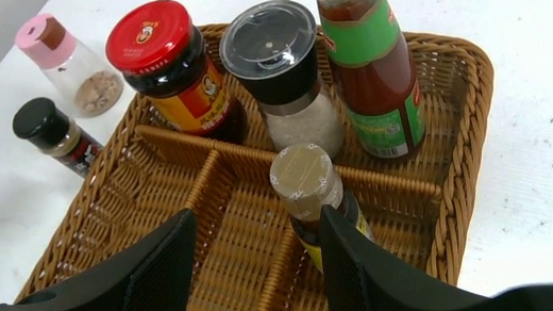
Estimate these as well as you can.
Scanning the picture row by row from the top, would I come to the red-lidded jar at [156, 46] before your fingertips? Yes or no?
Yes.
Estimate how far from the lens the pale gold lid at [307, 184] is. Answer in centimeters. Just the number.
17.9
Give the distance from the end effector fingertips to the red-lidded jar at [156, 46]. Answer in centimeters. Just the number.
18.1
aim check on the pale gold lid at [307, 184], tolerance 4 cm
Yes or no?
Yes.
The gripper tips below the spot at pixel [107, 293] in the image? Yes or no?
No.
